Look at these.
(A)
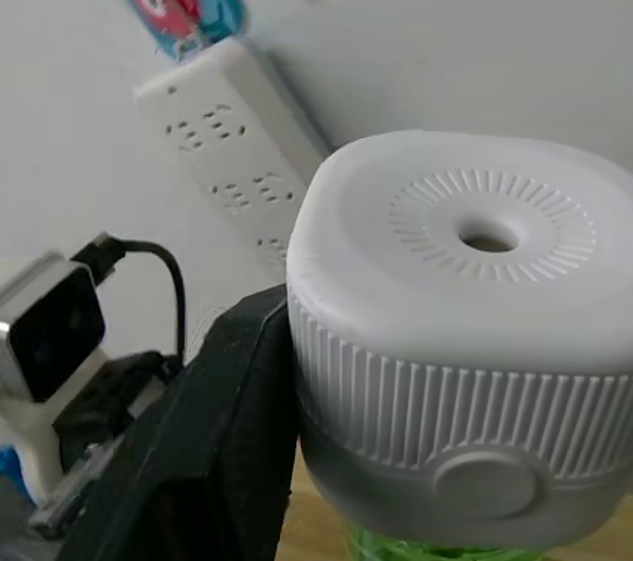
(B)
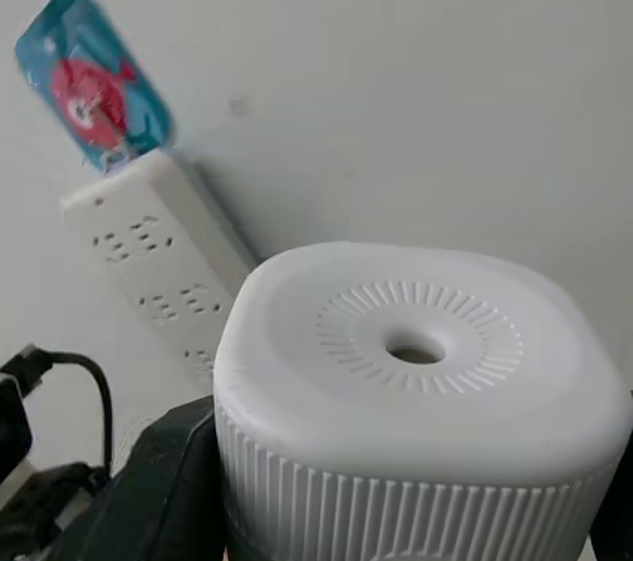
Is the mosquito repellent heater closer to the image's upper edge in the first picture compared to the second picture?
Yes.
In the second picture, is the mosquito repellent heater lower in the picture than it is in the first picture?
Yes.
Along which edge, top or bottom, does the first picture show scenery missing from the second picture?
Bottom.
